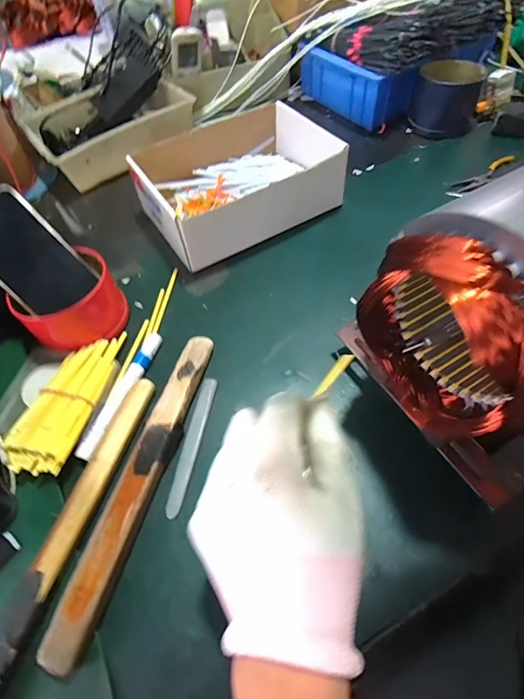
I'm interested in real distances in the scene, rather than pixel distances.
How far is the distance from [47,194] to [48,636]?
0.585 m

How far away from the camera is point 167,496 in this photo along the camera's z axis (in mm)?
326

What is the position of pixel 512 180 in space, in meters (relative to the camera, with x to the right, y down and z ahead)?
(0.165, -0.111, 0.250)

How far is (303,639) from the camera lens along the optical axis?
0.170 m

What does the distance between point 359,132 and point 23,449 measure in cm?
66.8

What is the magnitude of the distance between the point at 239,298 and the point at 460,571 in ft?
1.090

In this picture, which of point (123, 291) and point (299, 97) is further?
point (299, 97)

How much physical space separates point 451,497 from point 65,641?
0.309m

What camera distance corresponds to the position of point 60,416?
34.9 cm

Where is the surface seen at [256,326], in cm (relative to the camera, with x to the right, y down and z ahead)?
(-0.6, -2.5, 42.3)

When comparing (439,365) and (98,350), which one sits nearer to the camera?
(439,365)

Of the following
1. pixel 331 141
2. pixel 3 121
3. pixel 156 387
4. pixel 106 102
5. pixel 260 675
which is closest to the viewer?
pixel 260 675

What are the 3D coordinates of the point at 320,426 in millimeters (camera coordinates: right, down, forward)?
(34, 45, 221)

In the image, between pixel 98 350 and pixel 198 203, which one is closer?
pixel 98 350

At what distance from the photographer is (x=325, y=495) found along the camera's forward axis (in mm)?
198

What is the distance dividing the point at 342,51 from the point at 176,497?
0.711 m

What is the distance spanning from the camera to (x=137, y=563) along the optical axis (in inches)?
11.75

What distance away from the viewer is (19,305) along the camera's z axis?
0.390m

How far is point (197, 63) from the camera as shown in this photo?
2.064 feet

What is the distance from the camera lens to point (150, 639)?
0.269 metres

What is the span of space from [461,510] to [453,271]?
221 mm

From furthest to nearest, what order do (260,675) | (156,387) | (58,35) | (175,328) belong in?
(58,35) > (175,328) > (156,387) > (260,675)

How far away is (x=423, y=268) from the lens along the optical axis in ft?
0.701
